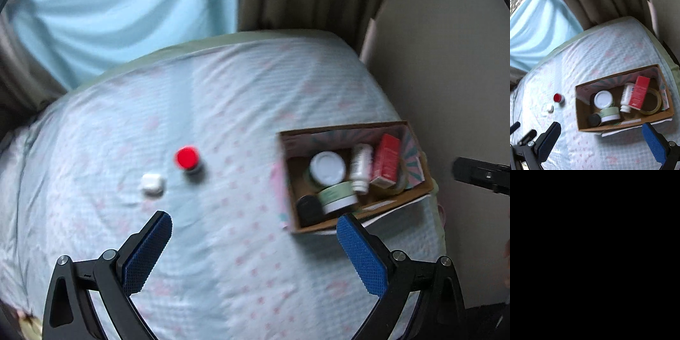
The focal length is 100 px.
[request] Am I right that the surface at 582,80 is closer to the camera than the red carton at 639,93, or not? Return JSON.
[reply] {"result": false}
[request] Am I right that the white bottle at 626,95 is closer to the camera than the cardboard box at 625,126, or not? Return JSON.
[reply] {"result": false}
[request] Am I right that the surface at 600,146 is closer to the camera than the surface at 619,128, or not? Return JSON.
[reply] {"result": false}
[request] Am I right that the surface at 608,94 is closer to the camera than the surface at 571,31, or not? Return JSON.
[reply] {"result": true}
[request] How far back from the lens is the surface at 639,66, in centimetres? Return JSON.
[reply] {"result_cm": 37.5}
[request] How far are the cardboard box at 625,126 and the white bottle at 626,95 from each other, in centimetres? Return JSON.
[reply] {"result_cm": 11.6}
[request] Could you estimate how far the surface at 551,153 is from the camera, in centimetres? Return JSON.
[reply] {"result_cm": 42.1}
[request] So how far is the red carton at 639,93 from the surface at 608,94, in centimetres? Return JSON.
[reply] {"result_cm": 11.8}
